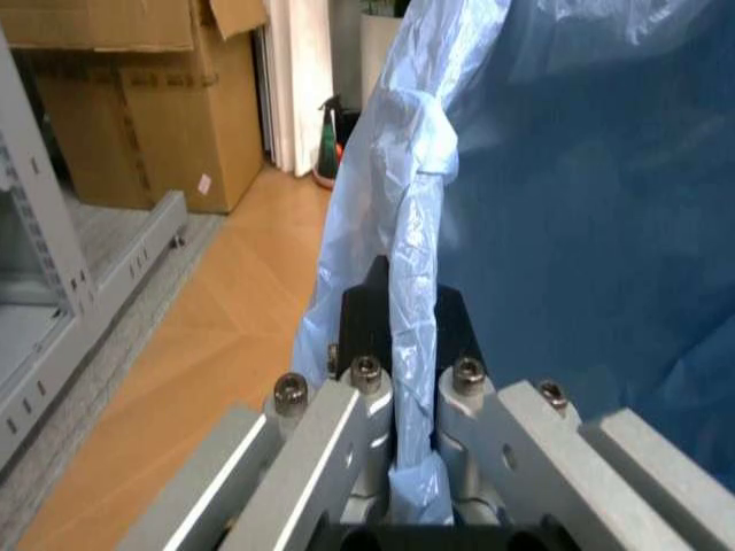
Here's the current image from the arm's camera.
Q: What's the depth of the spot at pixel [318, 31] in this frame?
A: 1271 millimeters
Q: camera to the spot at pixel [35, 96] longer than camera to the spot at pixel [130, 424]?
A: Yes
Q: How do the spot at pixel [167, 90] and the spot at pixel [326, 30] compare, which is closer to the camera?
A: The spot at pixel [167, 90]
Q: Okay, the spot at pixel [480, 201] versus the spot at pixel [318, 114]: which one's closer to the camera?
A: The spot at pixel [480, 201]
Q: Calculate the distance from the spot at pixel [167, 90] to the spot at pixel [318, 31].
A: 521 millimeters
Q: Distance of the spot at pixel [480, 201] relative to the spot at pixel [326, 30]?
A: 1271 millimeters
